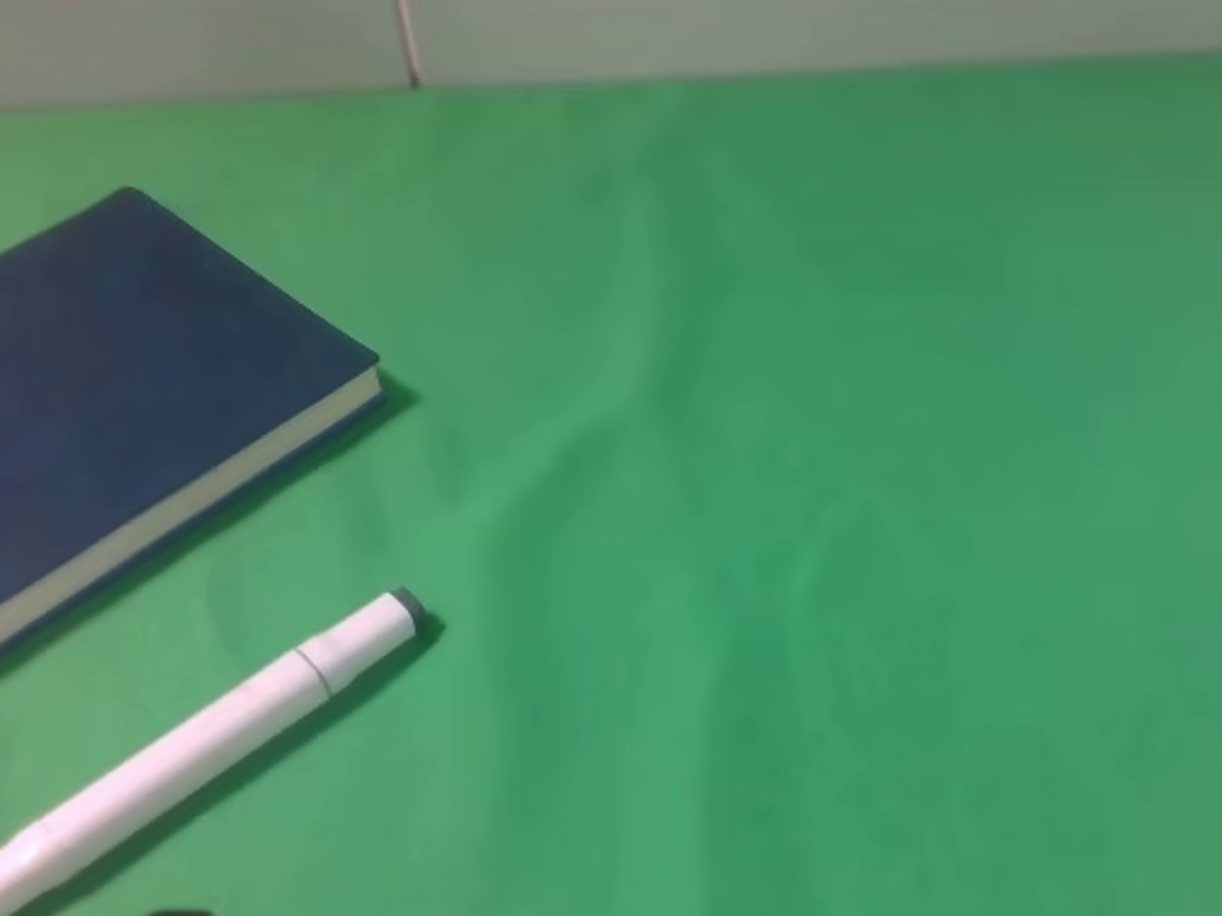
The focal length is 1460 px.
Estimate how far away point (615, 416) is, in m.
0.511
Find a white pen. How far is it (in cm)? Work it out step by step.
Location: (95, 820)
Endpoints: (168, 734), (202, 785)
Span in the image = √((202 − 168)² + (785 − 734)²) = 61 px
Real span ≈ 1.7 cm
Distance = focal length × real span ÷ span in the image = 1460 × 1.7 ÷ 61 = 40.7 cm
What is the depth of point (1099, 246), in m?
0.563
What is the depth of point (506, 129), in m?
0.638
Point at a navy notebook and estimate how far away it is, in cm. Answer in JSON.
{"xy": [144, 375], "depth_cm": 50.3}
